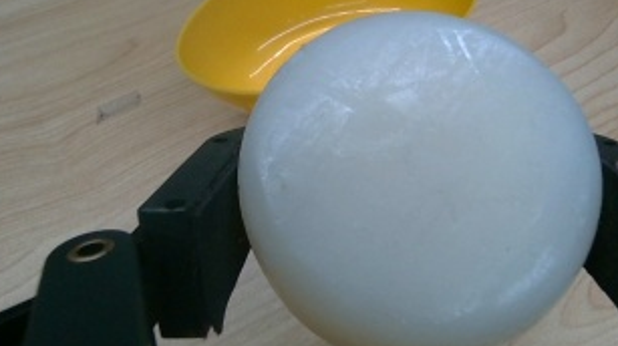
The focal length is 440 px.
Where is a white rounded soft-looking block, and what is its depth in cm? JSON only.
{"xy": [421, 174], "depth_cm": 7.2}
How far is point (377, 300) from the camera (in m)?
0.067
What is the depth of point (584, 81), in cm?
23.3
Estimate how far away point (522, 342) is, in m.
0.165
